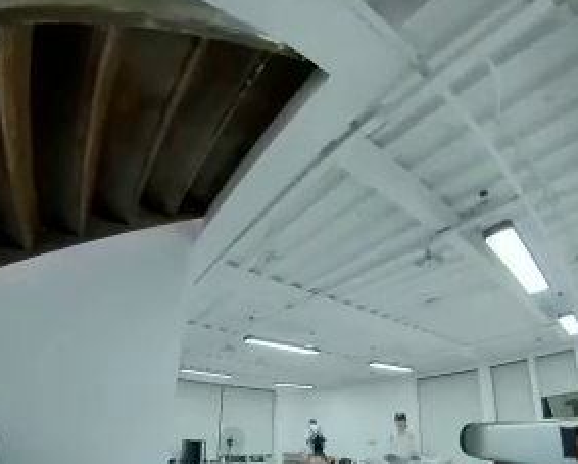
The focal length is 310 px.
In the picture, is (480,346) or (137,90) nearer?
(137,90)

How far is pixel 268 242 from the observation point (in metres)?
2.622

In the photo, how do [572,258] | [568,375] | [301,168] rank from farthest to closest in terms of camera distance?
[568,375] → [572,258] → [301,168]

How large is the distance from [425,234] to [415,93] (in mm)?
1509

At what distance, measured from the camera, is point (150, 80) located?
3.430 feet

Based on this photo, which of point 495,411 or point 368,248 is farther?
point 495,411

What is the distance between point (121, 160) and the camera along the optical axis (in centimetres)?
134.4

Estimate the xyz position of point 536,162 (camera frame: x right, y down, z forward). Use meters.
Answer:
(1.554, -0.530, 1.706)

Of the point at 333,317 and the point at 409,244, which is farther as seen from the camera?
the point at 333,317

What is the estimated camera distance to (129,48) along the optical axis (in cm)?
93.5

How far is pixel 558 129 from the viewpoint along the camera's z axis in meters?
1.490

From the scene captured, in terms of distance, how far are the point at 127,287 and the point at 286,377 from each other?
175.68 inches

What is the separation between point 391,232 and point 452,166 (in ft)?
2.448

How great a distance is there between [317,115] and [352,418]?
5869mm

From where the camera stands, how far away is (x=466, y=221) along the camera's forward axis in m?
1.913

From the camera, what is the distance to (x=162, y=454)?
131.7 cm

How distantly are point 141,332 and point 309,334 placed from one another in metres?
3.325

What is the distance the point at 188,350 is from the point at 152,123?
4431 millimetres

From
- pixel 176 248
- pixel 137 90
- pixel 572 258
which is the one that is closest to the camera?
pixel 137 90

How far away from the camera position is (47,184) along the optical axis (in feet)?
3.971

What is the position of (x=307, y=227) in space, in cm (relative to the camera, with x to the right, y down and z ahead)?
(14.3, -3.5, 244.9)

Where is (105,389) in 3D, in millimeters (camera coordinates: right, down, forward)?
(-969, 759, 1317)

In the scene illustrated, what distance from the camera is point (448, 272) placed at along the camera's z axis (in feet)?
9.357
